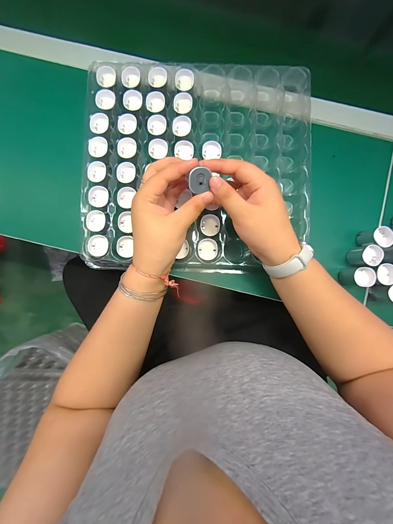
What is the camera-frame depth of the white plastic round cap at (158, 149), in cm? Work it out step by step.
Edge pixels: (157, 138), (157, 159)
Physical size across the view ≈ 3.2 cm
Apparent size = 159 - 138 = 21 px
Focal length ≈ 220 px
Depth = focal length · physical size / apparent size = 220 · 3.2 / 21 = 33.5 cm
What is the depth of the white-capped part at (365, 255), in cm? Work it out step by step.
Edge pixels: (346, 254), (384, 256)
Physical size across the view ≈ 5.6 cm
Apparent size = √((384 - 346)² + (256 - 254)²) = 38 px
Depth = focal length · physical size / apparent size = 220 · 5.6 / 38 = 32.4 cm
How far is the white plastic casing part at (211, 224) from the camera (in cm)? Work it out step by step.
Edge pixels: (210, 214), (210, 237)
Physical size across the view ≈ 3.4 cm
Apparent size = 237 - 214 = 23 px
Depth = focal length · physical size / apparent size = 220 · 3.4 / 23 = 32.5 cm
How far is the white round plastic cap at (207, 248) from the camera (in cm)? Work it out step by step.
Edge pixels: (207, 238), (207, 261)
Physical size across the view ≈ 3.4 cm
Apparent size = 261 - 238 = 23 px
Depth = focal length · physical size / apparent size = 220 · 3.4 / 23 = 32.5 cm
